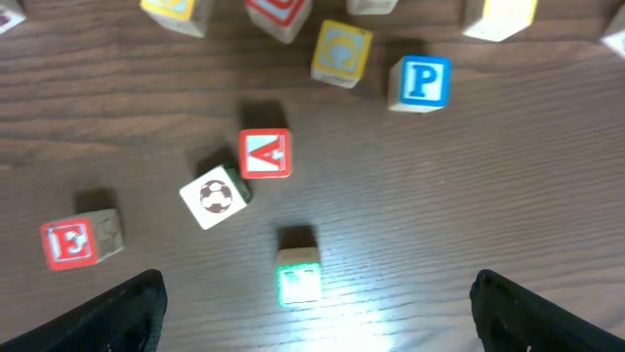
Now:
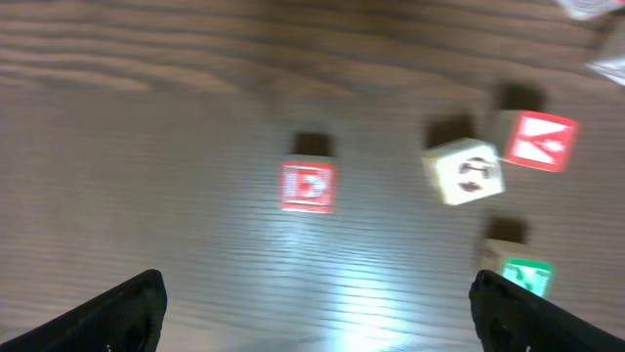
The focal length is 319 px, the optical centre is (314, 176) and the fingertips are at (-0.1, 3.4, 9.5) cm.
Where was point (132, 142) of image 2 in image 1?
out of view
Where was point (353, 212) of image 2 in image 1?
[142, 254]
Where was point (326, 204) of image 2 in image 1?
[90, 256]
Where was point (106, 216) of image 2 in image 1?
out of view
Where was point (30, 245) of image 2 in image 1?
out of view
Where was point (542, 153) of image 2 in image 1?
[268, 163]
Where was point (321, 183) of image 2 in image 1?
[81, 237]
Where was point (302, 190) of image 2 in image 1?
[68, 247]
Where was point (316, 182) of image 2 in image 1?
[76, 237]
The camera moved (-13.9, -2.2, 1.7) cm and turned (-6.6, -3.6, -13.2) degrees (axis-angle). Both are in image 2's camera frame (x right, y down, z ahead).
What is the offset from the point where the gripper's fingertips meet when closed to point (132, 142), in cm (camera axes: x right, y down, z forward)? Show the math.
Match in image 1: out of view, so can't triangulate
Estimated depth ≈ 22.1 cm
Right of the camera ≈ -12.8 cm
Down from the camera ≈ -2.4 cm
Offset = (right, down, depth) - fingertips = (-12.8, -2.4, 22.1) - (-0.1, 3.4, 9.5) = (-12.7, -5.8, 12.6) cm
Between the fingers? no
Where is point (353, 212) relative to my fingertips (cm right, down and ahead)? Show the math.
Match in image 1: (142, 254)
Lens distortion: small
Corrected for the turn = (142, 254) rotated by (6.6, 3.6, 13.2) degrees = (161, 178)
Shift in x = 161 - 353 = -192 px
Pixels from centre = 161 - 314 = -153 px
Depth = (focal length * move right - pixels from centre * move ahead) / shift = (319 * (-13.9) - (-153) * 1.7) / (-192) = (-4434.1 - (-260.1)) / (-192) = -4174 / (-192) = 21.7 cm
Right of the camera = (x - centre x) * depth / focal length = (353 - 314) * 21.7 / 319 = 2.7 cm
Down from the camera = (y - centre y) * depth / focal length = (212 - 176) * 21.7 / 319 = 2.4 cm
Offset = (right, down, depth) - fingertips = (2.7, 2.4, 21.7) - (-0.1, 3.4, 9.5) = (2.8, -1.0, 12.2) cm
Between the fingers? no
